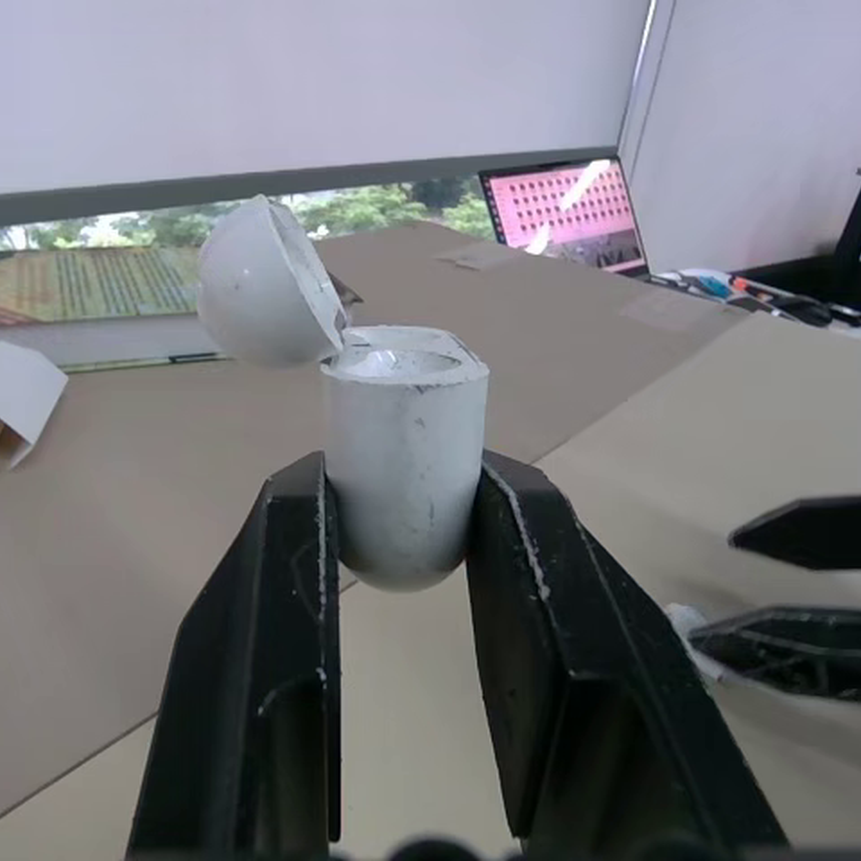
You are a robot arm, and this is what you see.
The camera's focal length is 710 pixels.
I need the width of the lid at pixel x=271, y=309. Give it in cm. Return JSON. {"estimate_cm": 1.7}
